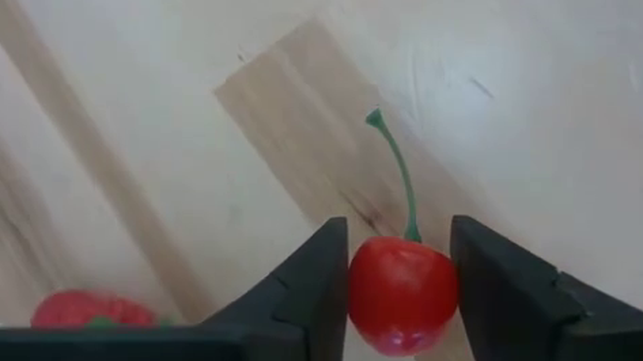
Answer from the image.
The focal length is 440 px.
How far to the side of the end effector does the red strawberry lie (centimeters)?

left 8.2

